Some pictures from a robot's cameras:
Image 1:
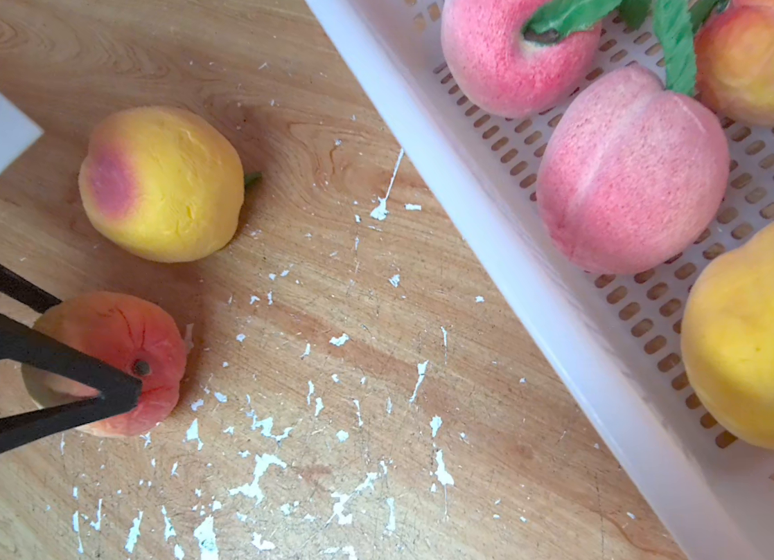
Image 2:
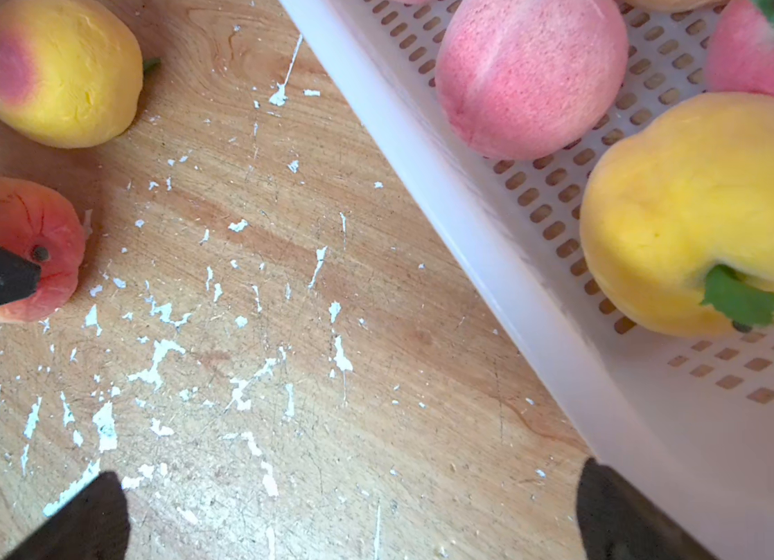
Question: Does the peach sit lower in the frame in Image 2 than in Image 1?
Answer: no

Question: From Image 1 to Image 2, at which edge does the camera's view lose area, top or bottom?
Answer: top

